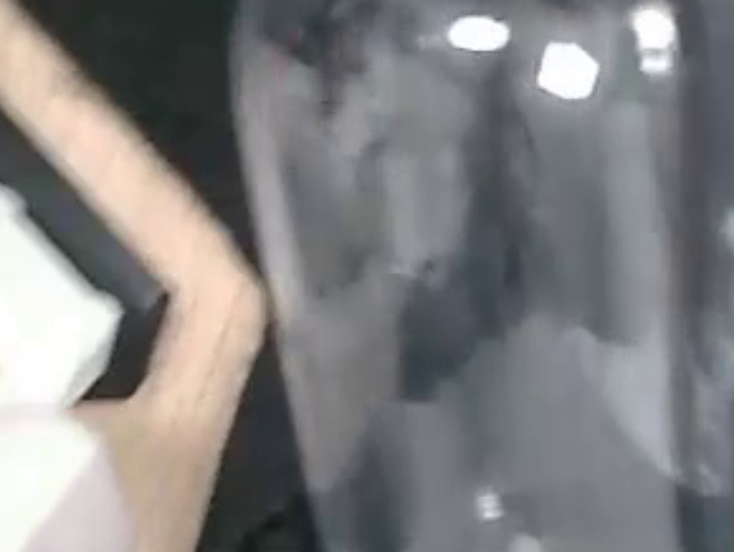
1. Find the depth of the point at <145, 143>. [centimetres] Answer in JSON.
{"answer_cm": 13.7}
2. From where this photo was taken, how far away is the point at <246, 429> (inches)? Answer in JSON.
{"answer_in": 5.9}
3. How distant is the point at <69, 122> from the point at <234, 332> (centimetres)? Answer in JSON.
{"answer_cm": 3.1}
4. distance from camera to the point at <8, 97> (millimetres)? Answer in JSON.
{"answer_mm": 138}
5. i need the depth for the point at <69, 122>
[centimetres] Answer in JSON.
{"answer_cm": 13.8}
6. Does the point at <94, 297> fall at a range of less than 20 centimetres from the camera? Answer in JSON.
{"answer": true}
